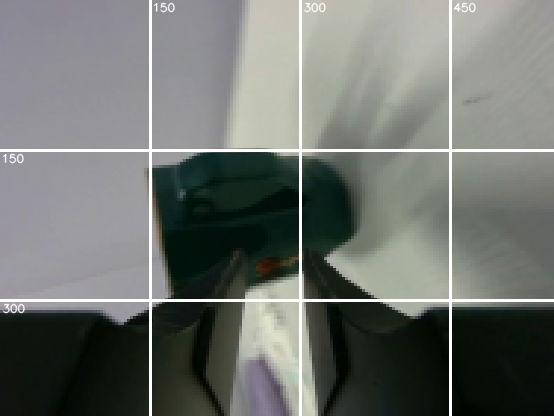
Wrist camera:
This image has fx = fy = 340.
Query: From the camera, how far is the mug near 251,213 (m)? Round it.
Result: 0.15 m
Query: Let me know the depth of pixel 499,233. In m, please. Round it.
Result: 0.11 m
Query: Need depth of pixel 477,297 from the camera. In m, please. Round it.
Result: 0.12 m
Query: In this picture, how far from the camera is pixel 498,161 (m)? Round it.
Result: 0.11 m
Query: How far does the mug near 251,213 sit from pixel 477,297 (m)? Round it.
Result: 0.09 m
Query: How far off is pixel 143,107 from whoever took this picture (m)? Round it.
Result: 0.45 m
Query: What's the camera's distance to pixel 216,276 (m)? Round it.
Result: 0.11 m
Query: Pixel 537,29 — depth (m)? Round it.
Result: 0.09 m
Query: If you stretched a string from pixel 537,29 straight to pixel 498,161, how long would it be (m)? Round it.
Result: 0.04 m
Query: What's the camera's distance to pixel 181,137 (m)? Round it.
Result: 0.54 m
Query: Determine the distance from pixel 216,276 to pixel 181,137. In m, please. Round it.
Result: 0.47 m
